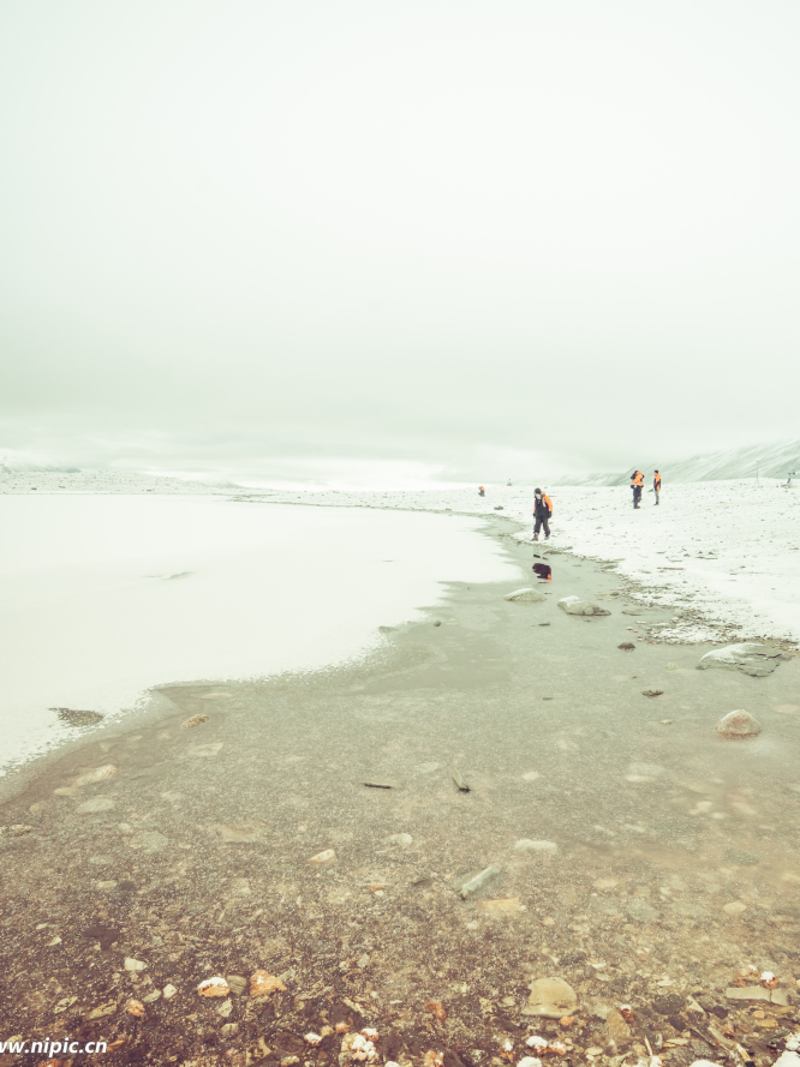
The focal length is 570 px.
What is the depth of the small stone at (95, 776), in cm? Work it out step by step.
Edges: (73, 784), (116, 768)
Real size ≈ 32.2 cm
Size in pixels = √((116 − 73)² + (784 − 768)²) = 46 px
Distance = focal length × real size ÷ size in pixels = 570 × 32.2 ÷ 46 = 399.0 cm
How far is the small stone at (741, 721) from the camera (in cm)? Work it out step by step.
Edges: (716, 727), (759, 724)
Real size ≈ 37.1 cm
Size in pixels = √((759 − 716)² + (727 − 724)²) = 43 px
Distance = focal length × real size ÷ size in pixels = 570 × 37.1 ÷ 43 = 491.8 cm
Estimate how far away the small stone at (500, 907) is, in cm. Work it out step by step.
Edges: (481, 909), (521, 904)
Real size ≈ 20.1 cm
Size in pixels = √((521 − 481)² + (909 − 904)²) = 40 px
Distance = focal length × real size ÷ size in pixels = 570 × 20.1 ÷ 40 = 286.4 cm
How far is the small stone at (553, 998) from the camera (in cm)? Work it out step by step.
Edges: (523, 1008), (576, 1008)
Real size ≈ 21.4 cm
Size in pixels = 576 − 523 = 53 px
Distance = focal length × real size ÷ size in pixels = 570 × 21.4 ÷ 53 = 230.2 cm
